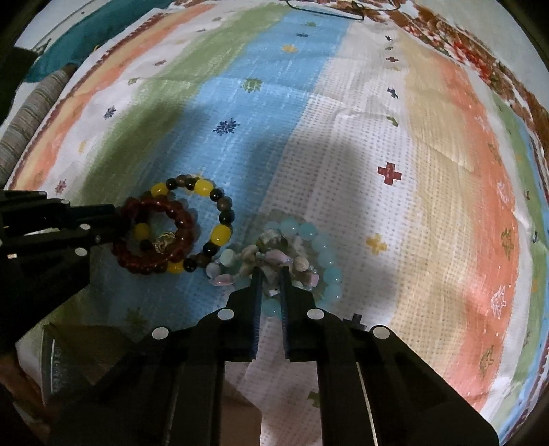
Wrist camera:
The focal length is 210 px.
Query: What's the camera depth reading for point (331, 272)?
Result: Around 12.6 centimetres.
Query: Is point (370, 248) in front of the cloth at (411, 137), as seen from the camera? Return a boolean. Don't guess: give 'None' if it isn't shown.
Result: True
